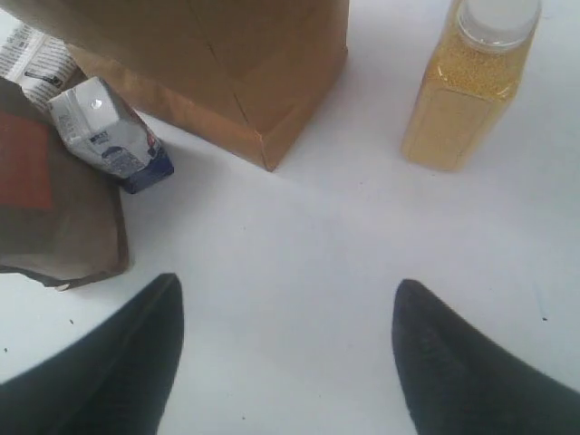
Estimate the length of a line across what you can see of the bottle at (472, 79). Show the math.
Physical span ≈ 5.3 cm
Opposite edges: (427, 65), (515, 93)
Span in the image = √((515 − 427)² + (93 − 65)²) = 92 px
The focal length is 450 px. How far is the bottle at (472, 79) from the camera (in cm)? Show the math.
Distance = focal length × physical span ÷ span in the image = 450 × 5.3 ÷ 92 = 25.9 cm
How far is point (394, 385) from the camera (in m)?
0.336
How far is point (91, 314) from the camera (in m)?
0.380
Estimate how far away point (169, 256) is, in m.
0.387
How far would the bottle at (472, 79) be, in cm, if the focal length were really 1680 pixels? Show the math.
Distance = focal length × physical span ÷ span in the image = 1680 × 5.3 ÷ 92 = 96.8 cm
